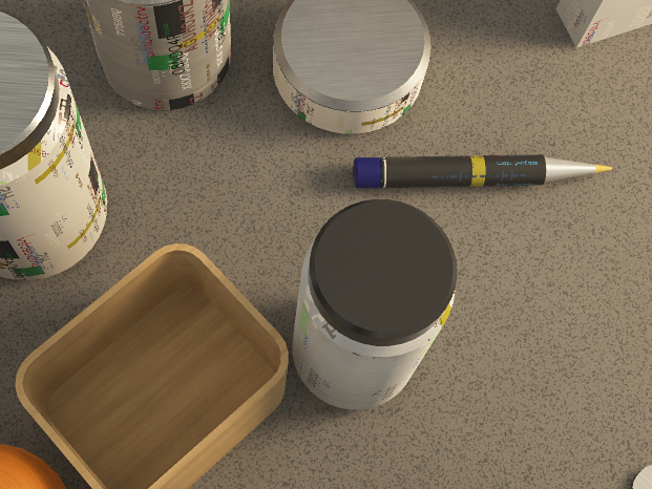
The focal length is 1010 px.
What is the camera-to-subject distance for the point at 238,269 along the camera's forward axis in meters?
0.527

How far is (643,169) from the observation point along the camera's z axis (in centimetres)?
56.3

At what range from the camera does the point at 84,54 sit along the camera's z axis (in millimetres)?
566

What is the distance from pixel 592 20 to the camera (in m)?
0.561

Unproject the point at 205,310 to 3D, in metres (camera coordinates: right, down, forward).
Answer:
(-0.062, 0.034, 0.515)

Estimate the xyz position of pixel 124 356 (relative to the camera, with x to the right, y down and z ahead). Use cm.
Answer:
(-10.2, 5.6, 50.3)

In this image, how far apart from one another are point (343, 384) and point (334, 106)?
155 mm

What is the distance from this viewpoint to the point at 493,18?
0.591m

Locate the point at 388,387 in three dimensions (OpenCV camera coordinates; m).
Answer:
(0.029, 0.066, 0.462)

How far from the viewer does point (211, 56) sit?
524 mm

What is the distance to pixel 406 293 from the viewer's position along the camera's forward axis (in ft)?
1.275

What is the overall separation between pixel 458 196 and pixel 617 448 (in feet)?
0.503

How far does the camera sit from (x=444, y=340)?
1.708 feet

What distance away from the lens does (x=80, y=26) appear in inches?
22.53
